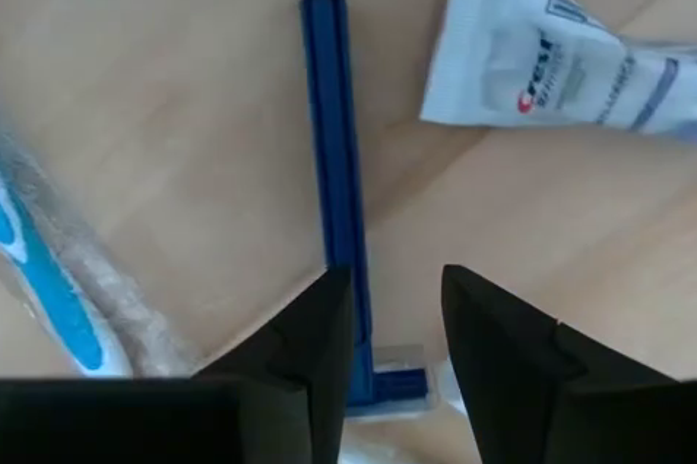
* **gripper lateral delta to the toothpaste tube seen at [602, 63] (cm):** right 4.7
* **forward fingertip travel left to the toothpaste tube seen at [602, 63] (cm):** 1.9
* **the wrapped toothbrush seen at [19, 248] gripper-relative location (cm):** left 10.4; up 0.0; forward 2.1
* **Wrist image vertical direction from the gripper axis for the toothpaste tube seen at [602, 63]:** up
